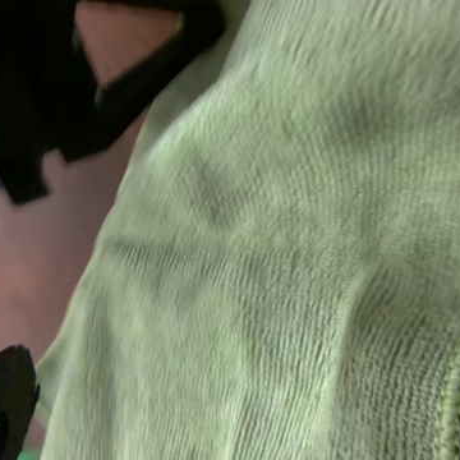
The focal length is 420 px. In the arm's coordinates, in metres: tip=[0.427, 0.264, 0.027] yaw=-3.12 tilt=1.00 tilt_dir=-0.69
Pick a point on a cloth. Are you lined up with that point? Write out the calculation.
Cloth: pixel (302, 283)
Where the gripper would land if lowered vertically: (318, 364)
Error right in the image: about -0.007 m
Error up in the image: about 0.023 m
Image right, in the arm's axes = (cos(yaw), sin(yaw)) = (cos(-3.12), sin(-3.12)) = (-1.000, -0.022)
Image up, in the arm's axes = (-sin(yaw), cos(yaw)) = (0.022, -1.000)
Move = error right * image right + error up * image up = -0.007 * (-1.000, -0.022) + 0.023 * (0.022, -1.000) = (0.008, -0.023) m
Goal = tip + move = (0.427, 0.264) + (0.008, -0.023) = (0.435, 0.241) m
Length of the move = sqrt(0.008^2 + (-0.023)^2) = 0.024 m
Lined up (within 0.02 m)? 0.024 >= 0.02, so no
